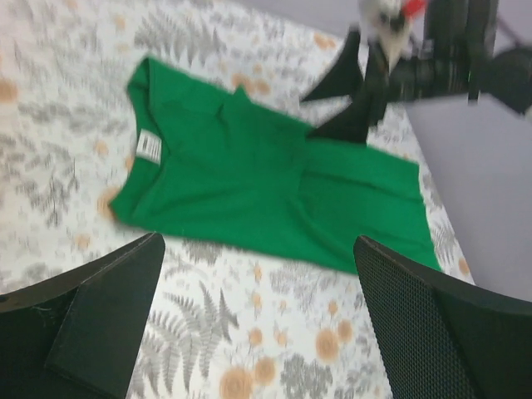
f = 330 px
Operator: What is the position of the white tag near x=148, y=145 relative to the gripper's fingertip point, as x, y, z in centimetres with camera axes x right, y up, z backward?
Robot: (-13.1, 8.6, -23.9)
